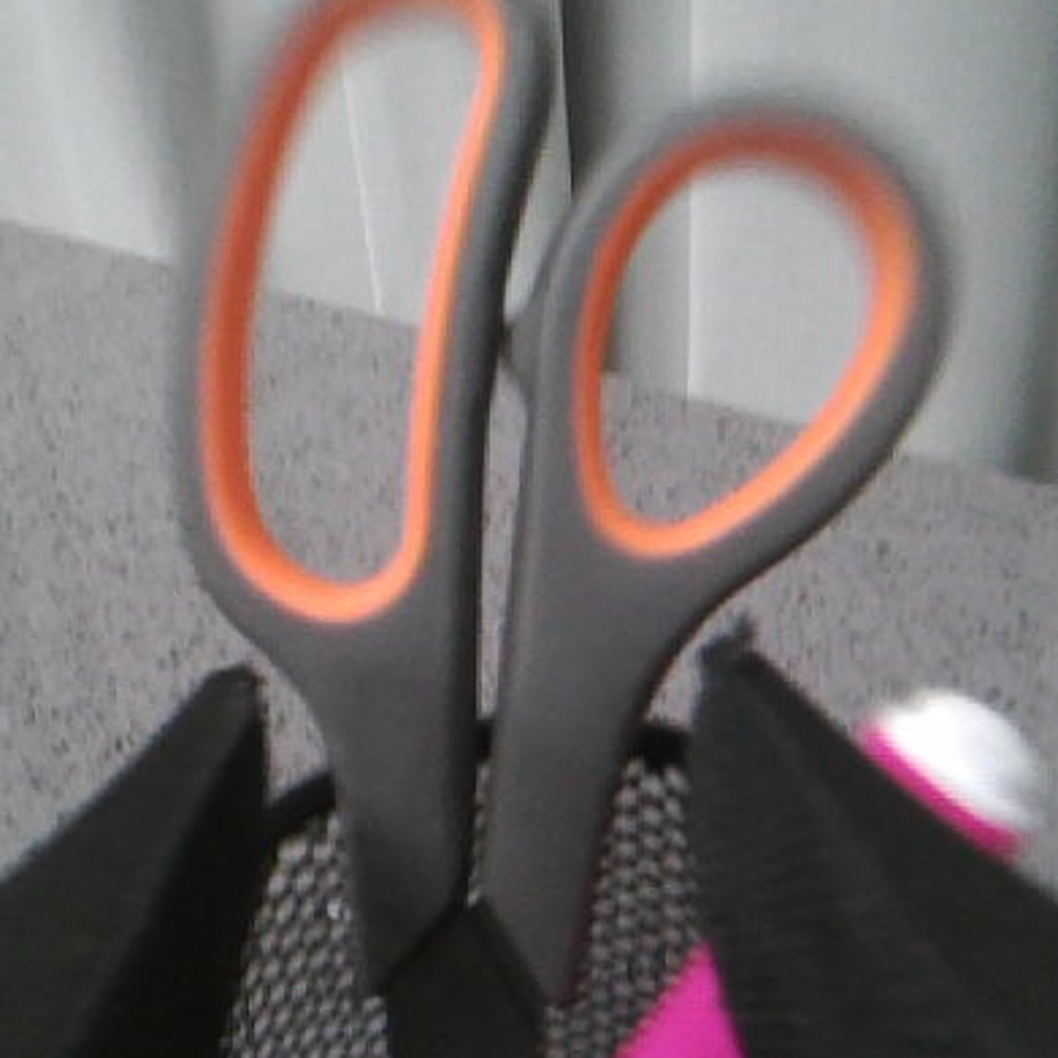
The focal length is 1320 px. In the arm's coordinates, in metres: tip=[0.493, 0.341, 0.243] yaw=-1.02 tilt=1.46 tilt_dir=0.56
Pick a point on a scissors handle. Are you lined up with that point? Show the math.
Scissors handle: pixel (618, 585)
Spot straight below the gripper: (525, 1036)
Offset right in the image ≈ 0.014 m
Offset up in the image ≈ 0.023 m
Image right, in the arm's axes = (cos(yaw), sin(yaw)) = (cos(-1.02), sin(-1.02)) = (0.523, -0.852)
Image up, in the arm's axes = (-sin(yaw), cos(yaw)) = (0.852, 0.523)
Move = offset right · image right + offset up · image up = 0.014 · (0.523, -0.852) + 0.023 · (0.852, 0.523) = (0.027, 0.000) m
New position = tip + move = (0.493, 0.341) + (0.027, 0.000) = (0.520, 0.341) m
Distance to move = √(0.027² + 0.000²) = 0.027 m
Lined up (within 0.02 m)? 0.027 ≥ 0.02, so no
